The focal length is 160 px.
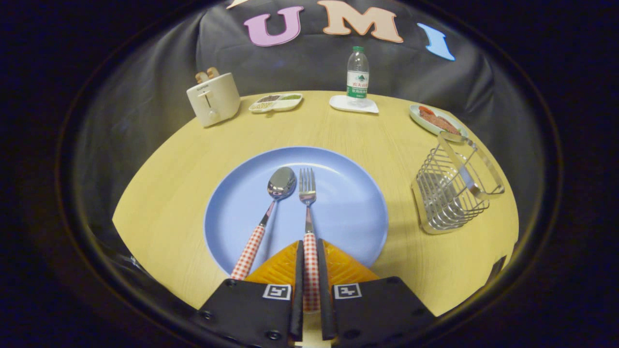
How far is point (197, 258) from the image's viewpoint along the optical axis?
146mm

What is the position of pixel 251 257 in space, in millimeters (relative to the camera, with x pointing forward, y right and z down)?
(116, -54, 78)

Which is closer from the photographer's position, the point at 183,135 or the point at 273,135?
the point at 273,135

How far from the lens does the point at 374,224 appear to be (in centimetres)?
15.4

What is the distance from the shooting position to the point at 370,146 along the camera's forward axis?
278mm

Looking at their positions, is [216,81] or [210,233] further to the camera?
[216,81]

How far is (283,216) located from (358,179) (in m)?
0.108

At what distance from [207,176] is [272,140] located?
0.152 meters

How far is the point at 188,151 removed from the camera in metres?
0.315

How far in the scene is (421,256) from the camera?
133 millimetres

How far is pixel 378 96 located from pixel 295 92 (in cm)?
33.6

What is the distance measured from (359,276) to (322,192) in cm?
13.7

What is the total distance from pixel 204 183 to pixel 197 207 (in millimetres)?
55

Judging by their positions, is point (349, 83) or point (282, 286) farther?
point (349, 83)

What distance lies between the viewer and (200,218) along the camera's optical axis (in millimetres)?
189

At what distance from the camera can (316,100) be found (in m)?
0.471

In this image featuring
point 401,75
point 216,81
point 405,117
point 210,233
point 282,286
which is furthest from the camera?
point 401,75

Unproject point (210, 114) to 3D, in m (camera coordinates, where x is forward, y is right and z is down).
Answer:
(0.348, -0.296, -0.219)

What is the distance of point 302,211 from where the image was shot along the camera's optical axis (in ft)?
0.619

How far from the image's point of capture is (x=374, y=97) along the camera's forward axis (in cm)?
49.7

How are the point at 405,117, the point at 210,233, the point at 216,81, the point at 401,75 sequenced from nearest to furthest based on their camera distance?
the point at 210,233 → the point at 216,81 → the point at 405,117 → the point at 401,75

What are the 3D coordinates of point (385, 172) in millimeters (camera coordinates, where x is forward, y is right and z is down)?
(231, 114, -15)

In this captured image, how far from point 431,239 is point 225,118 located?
1.851 ft
